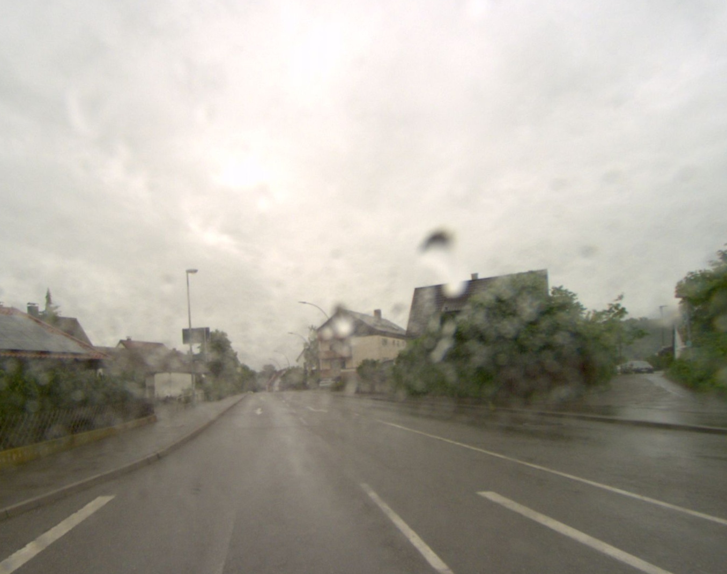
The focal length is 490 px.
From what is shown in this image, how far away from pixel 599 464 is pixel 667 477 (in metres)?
1.13

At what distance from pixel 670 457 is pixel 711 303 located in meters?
24.4

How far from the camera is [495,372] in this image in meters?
23.3

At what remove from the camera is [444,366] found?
86.1 ft

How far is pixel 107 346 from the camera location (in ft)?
122

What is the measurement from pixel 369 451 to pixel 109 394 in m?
7.39

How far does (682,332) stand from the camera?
113 ft

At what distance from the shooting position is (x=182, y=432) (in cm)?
1291

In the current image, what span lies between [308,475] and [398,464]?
76.5 inches

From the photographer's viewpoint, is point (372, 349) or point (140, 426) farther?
point (372, 349)

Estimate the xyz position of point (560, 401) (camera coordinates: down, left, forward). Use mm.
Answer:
(4733, -7665, 20956)

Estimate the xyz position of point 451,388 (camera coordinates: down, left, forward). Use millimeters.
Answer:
(5257, -4270, 25698)

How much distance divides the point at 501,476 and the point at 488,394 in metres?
16.1

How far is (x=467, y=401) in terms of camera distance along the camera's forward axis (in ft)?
79.5

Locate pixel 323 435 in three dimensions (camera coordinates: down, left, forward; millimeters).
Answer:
(4056, 1134, 12945)

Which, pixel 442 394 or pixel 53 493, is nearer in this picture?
pixel 53 493

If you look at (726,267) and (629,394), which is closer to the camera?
(629,394)

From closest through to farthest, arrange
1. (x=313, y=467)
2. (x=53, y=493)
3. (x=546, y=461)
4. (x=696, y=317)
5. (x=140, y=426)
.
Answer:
(x=53, y=493), (x=313, y=467), (x=546, y=461), (x=140, y=426), (x=696, y=317)

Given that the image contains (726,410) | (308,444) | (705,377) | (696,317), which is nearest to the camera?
(308,444)

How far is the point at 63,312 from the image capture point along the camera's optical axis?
40.8m

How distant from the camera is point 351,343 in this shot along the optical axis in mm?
70001

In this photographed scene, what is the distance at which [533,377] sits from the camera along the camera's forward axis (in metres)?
22.4

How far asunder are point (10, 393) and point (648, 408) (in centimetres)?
1838
